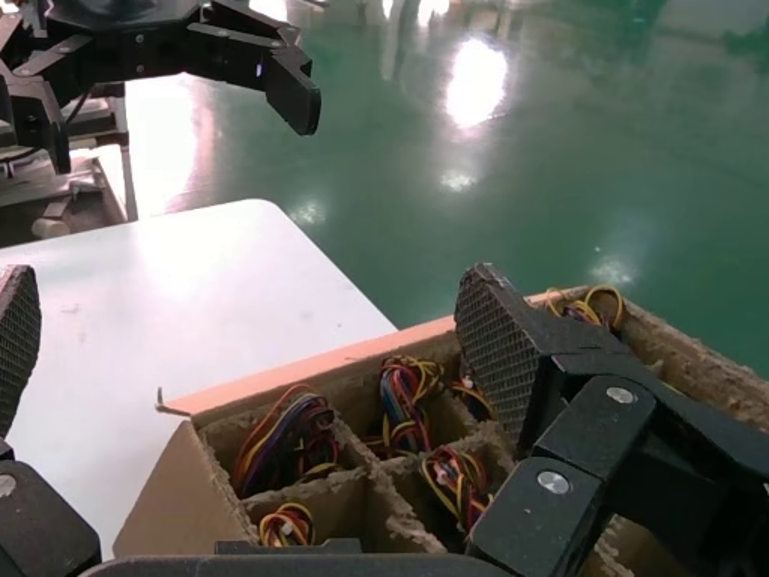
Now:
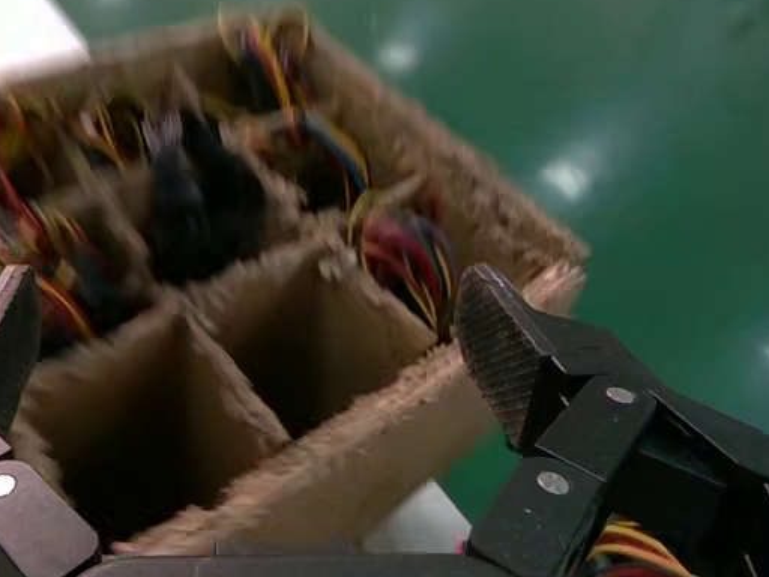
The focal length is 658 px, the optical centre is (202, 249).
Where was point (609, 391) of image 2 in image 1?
on the gripper
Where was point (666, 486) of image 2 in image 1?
on the gripper
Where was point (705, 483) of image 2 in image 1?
on the gripper
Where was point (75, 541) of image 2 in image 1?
on the gripper
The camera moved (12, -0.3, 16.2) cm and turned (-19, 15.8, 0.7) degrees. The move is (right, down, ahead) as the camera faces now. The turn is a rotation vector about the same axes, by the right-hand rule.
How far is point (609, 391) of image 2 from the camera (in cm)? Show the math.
Same point in image 1: it moves with the camera, so can't triangulate
Estimated depth ≈ 10.1 cm
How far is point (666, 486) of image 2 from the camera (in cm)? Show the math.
Same point in image 1: it moves with the camera, so can't triangulate
Estimated depth ≈ 9.4 cm
